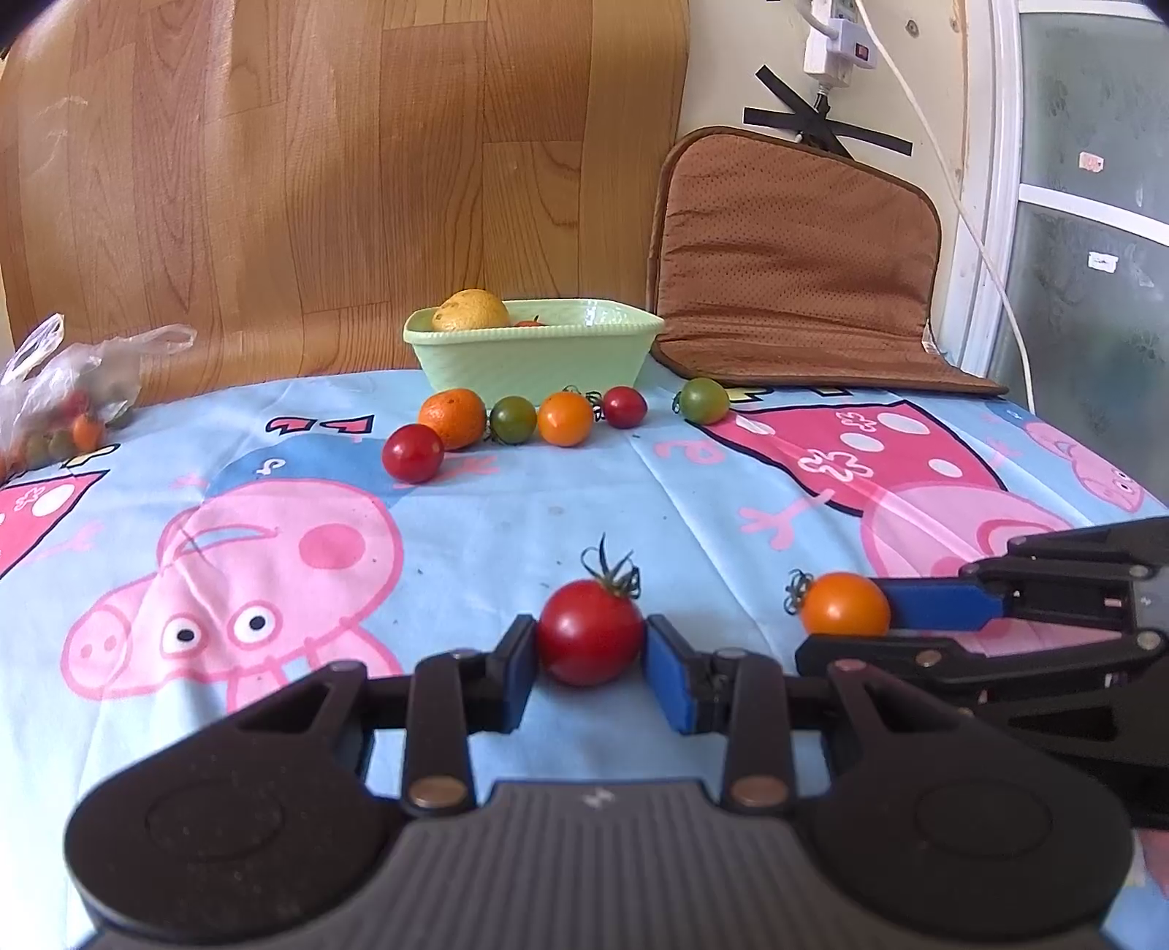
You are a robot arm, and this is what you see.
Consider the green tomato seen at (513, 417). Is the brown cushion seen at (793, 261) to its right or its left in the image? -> Right
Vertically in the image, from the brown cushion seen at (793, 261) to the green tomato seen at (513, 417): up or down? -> Down
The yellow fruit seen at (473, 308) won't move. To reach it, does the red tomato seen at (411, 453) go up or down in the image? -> Up
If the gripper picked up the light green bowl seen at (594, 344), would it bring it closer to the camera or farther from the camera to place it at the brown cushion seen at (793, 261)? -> Farther
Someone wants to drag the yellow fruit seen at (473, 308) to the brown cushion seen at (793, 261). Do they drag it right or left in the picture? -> Right
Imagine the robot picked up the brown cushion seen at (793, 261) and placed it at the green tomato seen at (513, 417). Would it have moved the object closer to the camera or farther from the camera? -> Closer
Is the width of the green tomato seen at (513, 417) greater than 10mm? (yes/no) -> Yes
